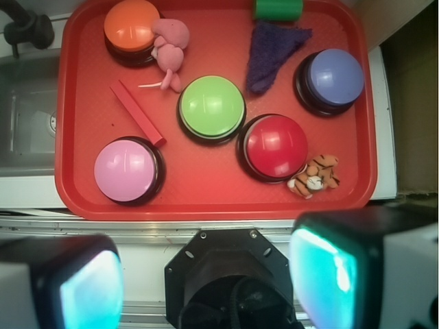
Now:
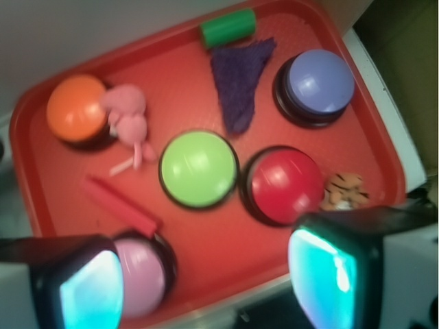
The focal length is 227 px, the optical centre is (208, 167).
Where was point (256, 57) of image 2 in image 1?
[291, 39]
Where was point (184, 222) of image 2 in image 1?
[183, 149]
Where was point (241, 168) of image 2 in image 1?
[245, 123]
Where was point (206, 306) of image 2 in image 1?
[176, 221]
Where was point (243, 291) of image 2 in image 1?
[209, 220]
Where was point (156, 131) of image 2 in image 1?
[188, 69]
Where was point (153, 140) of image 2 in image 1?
[183, 74]
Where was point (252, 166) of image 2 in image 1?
[254, 123]
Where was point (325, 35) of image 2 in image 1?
[355, 45]
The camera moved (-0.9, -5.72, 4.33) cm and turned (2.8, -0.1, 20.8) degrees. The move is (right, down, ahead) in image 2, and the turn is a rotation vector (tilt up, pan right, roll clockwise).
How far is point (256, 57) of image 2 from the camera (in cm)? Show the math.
In image 1: (291, 39)
Lens distortion: too large to triangulate
Depth ≈ 25.4 cm
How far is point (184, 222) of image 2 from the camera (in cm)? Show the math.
In image 1: (183, 149)
Lens distortion: small
With the camera's turn undone = (183, 149) rotated by (-2.8, 0.1, -20.8) degrees = (181, 170)
Shift in y = 170 − 222 = -52 px
Pixels from centre = 170 − 167 = 3 px
Depth = (focal length × move down − pixels from centre × move ahead) / shift = (227 × (-5.72) − 3 × 4.33) / (-52) = (-1298.44 − 12.99) / (-52) = -1311.43 / (-52) = 25.2 cm
